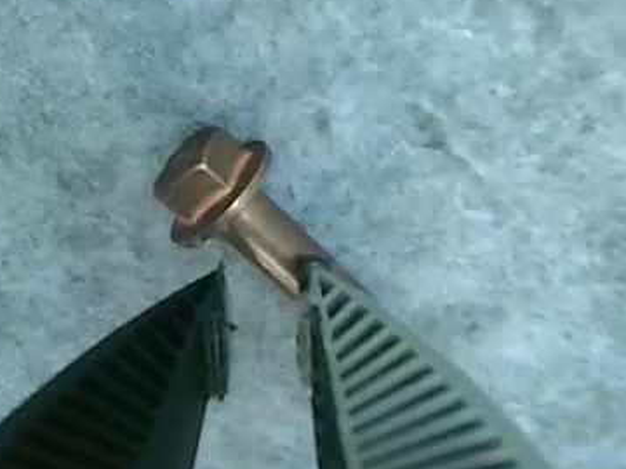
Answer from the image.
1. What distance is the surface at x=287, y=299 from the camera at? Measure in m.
Its depth is about 0.14 m.
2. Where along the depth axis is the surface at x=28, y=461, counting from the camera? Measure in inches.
Close to 4 in.
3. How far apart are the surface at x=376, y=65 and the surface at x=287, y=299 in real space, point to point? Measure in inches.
Approximately 2 in.
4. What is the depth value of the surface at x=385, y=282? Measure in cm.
It's 13 cm away.
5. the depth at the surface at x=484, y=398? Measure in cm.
Estimated at 10 cm.
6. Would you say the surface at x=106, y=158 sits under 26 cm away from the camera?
Yes.
